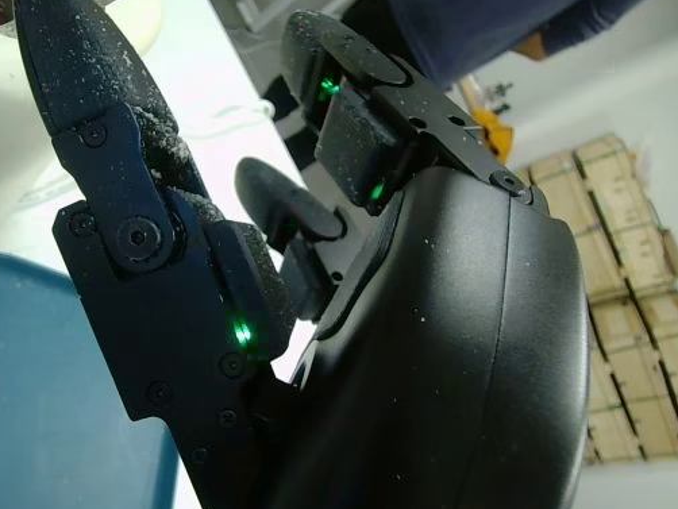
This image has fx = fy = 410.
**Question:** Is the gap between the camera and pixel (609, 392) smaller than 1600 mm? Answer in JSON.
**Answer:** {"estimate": false}

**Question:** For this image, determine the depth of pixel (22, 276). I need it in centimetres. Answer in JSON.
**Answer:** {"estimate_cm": 22.7}

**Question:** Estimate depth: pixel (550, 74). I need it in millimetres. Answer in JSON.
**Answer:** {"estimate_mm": 3446}

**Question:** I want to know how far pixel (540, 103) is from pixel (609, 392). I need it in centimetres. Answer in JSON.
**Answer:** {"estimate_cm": 225.9}

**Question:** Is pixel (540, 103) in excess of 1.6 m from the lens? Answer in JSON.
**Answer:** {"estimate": true}

